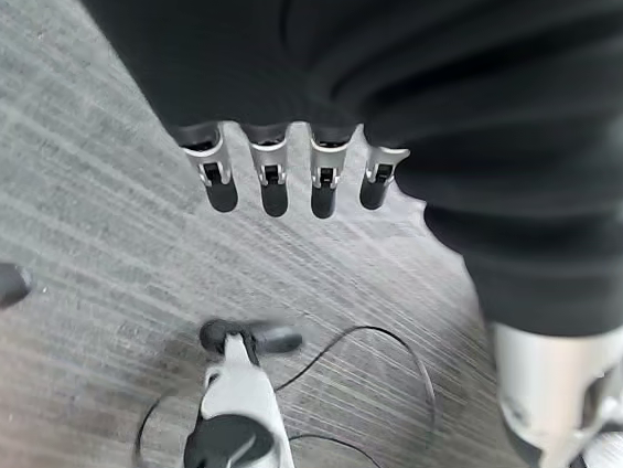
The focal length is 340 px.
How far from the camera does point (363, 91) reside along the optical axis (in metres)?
0.072

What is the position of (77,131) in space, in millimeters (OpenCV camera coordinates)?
(-328, -142, 514)

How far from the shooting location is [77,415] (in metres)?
0.597

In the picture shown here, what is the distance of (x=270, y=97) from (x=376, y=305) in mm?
670

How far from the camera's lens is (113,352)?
59.0 cm

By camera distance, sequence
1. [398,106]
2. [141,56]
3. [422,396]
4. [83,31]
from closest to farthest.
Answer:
[398,106] < [141,56] < [83,31] < [422,396]

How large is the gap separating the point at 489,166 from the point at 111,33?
0.102 meters

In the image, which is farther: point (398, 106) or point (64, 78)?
point (64, 78)

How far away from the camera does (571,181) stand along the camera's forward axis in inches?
2.41

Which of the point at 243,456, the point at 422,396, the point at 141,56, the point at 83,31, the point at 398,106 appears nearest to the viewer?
the point at 398,106

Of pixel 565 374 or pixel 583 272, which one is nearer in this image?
pixel 583 272

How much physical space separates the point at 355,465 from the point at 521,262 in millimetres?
917

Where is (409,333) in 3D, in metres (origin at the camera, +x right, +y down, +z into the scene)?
(0.219, 0.225, 0.754)

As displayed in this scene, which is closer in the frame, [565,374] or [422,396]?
[565,374]

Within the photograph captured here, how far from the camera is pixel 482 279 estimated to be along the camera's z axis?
94mm

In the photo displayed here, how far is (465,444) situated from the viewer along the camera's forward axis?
893mm

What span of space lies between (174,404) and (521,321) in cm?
68.4

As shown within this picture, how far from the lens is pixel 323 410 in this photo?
74.0 cm

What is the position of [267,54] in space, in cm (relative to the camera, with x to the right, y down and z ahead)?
(-1.0, -3.9, 7.9)

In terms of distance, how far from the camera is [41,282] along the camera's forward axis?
543mm

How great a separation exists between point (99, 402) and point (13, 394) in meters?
0.125

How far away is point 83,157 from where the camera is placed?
0.522 metres

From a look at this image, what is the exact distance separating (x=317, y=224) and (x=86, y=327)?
1.368 ft
